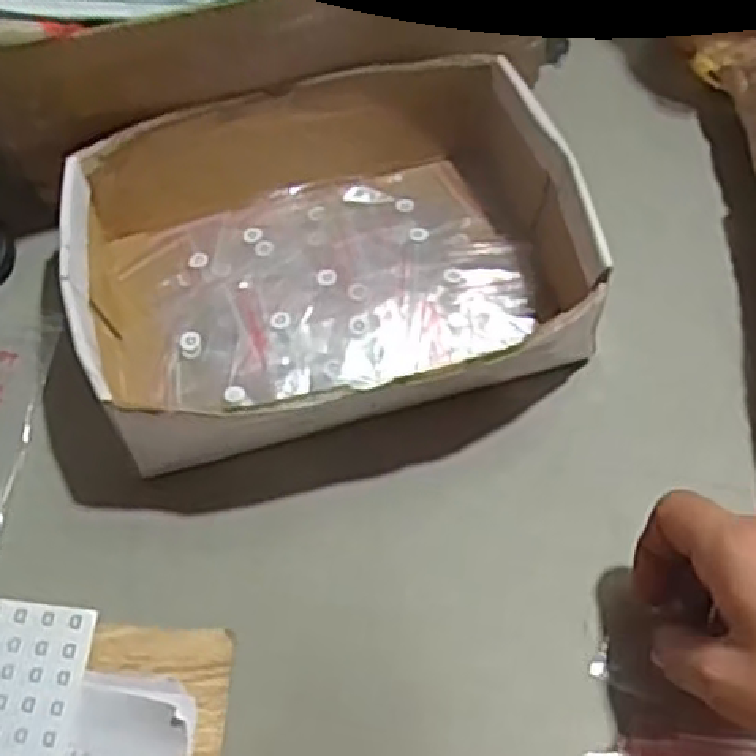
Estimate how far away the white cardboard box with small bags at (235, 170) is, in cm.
49.3
